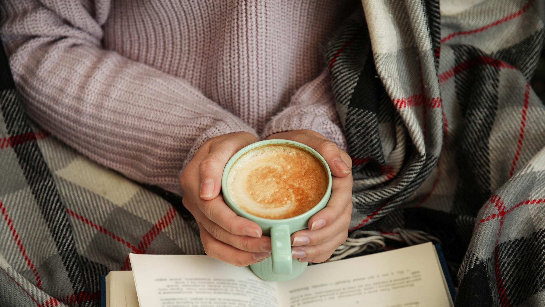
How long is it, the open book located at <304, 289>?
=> 29.0 cm
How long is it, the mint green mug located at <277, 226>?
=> 10.3 cm
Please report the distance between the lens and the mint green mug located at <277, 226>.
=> 40.2 cm
